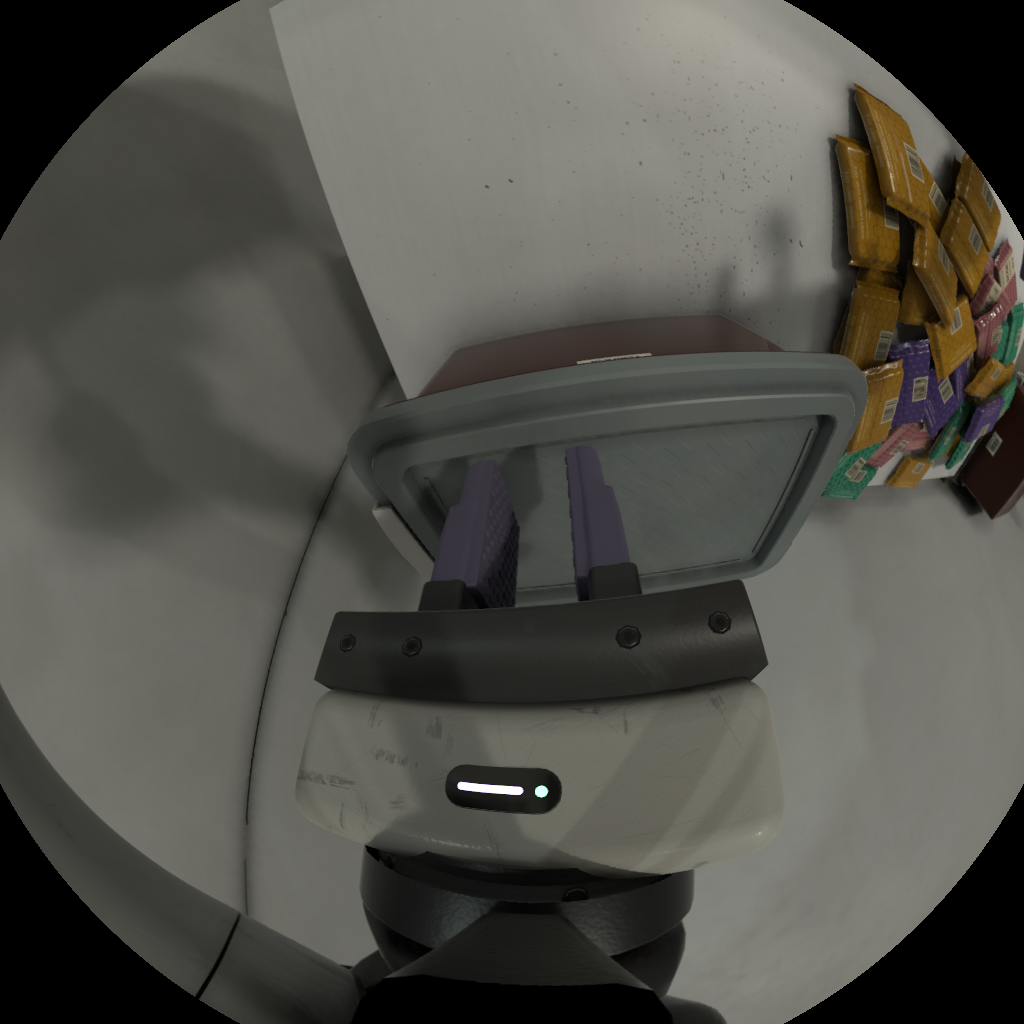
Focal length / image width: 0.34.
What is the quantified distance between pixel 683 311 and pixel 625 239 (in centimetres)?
7.4

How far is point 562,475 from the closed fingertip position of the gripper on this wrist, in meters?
0.054

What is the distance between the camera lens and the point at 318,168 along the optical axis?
129mm

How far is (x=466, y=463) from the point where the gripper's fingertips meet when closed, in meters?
0.059

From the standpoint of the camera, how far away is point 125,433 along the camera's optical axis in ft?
0.678

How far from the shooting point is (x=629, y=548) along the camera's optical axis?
23.4 centimetres

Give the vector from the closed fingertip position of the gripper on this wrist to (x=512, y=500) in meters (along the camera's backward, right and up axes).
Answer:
(-0.067, -0.010, -0.001)

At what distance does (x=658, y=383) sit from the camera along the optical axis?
0.425 feet

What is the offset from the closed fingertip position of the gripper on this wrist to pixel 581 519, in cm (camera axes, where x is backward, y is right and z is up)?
(4.0, 0.8, -0.9)

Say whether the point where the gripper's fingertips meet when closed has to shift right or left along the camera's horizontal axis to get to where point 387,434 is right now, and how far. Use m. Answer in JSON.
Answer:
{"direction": "left", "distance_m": 0.069}

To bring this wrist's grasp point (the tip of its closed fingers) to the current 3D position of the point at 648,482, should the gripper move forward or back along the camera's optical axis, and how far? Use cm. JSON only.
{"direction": "forward", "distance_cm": 5.2}

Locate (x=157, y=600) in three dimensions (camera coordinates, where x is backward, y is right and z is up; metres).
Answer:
(-0.241, -0.404, -0.101)

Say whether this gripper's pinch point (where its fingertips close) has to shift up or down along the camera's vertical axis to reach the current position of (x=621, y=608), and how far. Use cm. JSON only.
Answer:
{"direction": "down", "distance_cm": 2.5}

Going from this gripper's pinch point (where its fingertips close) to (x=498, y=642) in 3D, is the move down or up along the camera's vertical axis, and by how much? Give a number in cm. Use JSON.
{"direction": "down", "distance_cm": 3.2}

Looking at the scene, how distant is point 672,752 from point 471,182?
0.918 ft

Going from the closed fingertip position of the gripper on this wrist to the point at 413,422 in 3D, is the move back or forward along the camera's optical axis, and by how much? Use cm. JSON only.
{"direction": "forward", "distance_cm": 1.9}

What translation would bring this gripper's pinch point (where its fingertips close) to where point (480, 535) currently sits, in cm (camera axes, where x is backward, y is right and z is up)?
(3.5, -1.9, -1.4)

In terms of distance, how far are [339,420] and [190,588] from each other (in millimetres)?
466

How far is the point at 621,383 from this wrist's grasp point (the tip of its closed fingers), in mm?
57

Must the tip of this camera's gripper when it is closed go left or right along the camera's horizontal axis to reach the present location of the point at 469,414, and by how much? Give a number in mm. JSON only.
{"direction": "left", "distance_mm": 29}
